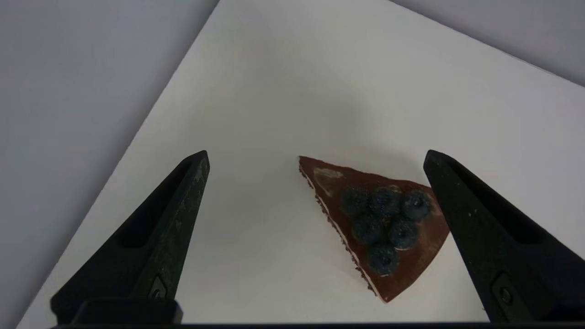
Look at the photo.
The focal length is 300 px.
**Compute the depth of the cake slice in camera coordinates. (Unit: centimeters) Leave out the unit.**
15.0

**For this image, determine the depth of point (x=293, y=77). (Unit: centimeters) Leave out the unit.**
22.5

